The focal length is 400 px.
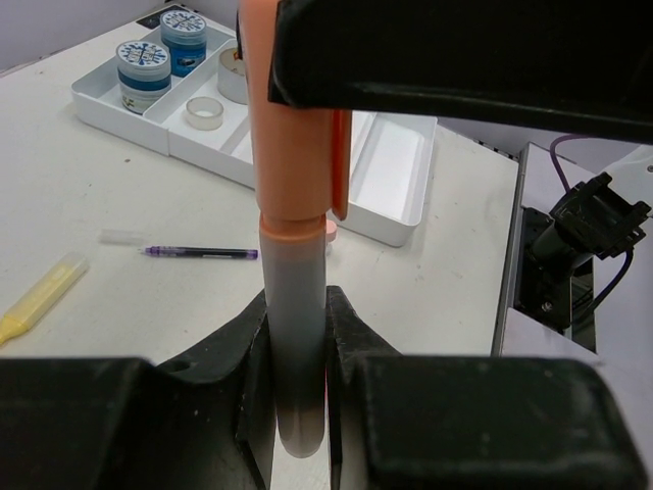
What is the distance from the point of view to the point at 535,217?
59.1 cm

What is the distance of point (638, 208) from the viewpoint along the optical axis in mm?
409

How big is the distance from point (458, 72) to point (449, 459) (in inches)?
2.24

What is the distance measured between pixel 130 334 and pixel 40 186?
0.21 metres

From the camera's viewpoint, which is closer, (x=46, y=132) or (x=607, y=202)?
(x=607, y=202)

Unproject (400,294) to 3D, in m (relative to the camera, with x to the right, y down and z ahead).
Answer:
(0.094, 0.053, 0.461)

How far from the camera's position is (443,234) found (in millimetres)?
539

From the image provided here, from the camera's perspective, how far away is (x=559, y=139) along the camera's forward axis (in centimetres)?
69.8

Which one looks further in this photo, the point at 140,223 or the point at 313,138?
the point at 140,223

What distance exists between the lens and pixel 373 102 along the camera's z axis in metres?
0.06

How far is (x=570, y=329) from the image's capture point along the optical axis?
19.50 inches

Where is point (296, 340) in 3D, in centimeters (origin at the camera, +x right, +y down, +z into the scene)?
(-0.5, 2.2, 9.4)

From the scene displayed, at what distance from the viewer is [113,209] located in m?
0.44

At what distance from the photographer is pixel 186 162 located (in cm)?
50.3

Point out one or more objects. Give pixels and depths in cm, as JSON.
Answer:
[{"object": "orange marker", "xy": [293, 184], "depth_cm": 7.0}]

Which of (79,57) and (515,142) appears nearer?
(79,57)

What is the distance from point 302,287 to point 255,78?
0.04 m

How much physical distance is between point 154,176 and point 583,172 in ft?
2.37
